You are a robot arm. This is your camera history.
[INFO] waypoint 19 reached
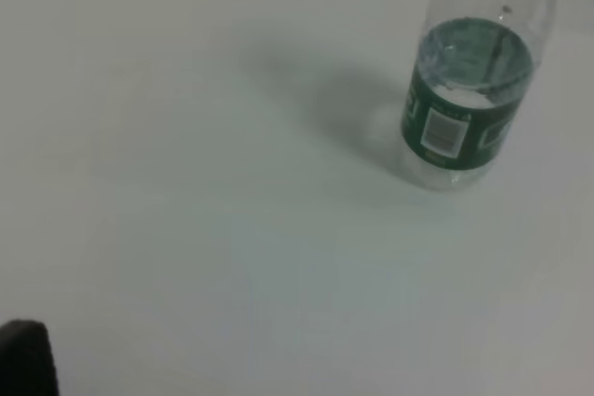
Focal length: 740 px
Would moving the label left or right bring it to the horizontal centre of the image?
Left.

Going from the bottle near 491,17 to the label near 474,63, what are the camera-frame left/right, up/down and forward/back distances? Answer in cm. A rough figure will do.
Left by 1 cm, down by 2 cm, forward by 1 cm.

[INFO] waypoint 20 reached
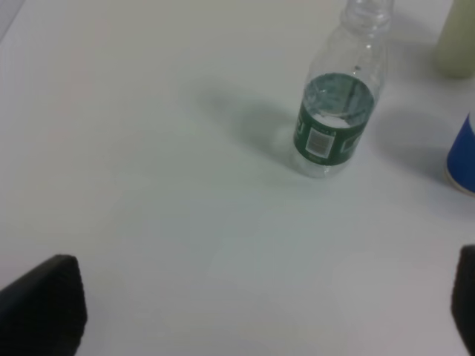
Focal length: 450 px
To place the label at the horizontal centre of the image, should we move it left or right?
Left.

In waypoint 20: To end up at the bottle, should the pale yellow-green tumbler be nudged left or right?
Left.

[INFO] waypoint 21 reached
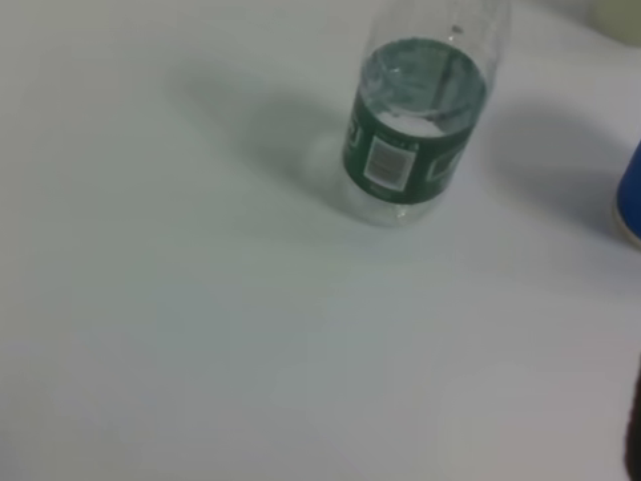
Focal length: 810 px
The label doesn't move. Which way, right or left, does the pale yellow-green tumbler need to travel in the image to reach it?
Left.

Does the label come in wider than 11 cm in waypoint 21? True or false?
False.

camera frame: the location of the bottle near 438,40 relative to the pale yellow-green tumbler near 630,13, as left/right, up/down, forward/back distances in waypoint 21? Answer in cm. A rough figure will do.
Left by 15 cm, down by 5 cm, back by 16 cm.

